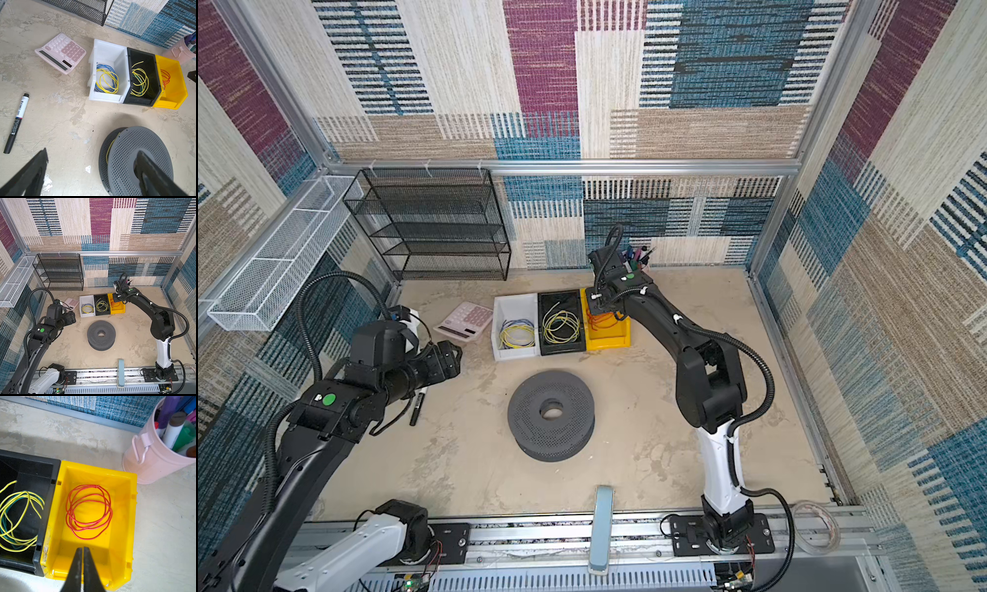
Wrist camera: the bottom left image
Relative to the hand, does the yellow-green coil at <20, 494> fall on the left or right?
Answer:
left
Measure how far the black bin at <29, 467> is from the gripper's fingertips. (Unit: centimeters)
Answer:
16.8 cm
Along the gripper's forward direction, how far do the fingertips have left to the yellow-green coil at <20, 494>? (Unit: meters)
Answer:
0.111 m
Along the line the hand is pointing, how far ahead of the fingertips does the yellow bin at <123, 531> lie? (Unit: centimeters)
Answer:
6.7 cm
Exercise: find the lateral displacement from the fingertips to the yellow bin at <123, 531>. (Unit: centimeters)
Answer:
right 6.5 cm
